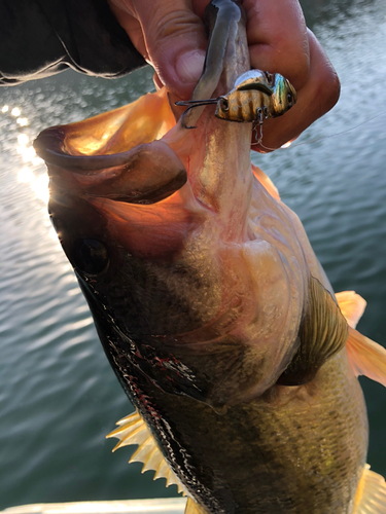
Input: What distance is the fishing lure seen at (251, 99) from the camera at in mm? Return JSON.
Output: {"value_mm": 325}
